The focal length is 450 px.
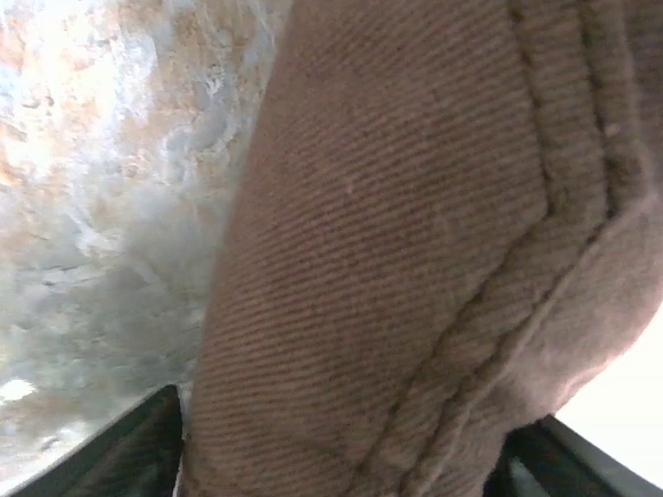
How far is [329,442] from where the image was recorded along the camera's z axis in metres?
0.07

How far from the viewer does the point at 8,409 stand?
8.2cm

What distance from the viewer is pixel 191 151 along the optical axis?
0.294ft

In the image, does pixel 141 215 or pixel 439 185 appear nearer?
pixel 439 185

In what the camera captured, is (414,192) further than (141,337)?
No

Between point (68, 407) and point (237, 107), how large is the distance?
7.1cm

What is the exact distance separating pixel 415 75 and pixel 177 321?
0.07m

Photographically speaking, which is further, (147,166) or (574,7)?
(147,166)

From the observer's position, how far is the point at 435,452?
6.5 cm

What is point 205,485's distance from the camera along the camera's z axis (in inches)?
3.03

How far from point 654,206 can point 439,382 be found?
0.04 metres

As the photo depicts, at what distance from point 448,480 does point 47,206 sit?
0.08m

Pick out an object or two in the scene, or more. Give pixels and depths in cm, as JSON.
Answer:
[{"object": "pants", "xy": [410, 255], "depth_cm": 6.2}]

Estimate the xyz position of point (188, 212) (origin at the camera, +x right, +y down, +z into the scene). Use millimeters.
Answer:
(-30, -8, 93)

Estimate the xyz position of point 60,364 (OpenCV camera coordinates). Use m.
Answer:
(-0.053, 0.023, 0.085)

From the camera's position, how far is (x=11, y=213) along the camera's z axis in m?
0.07

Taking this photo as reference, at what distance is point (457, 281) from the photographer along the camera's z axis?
0.06m

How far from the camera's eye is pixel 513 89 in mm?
57
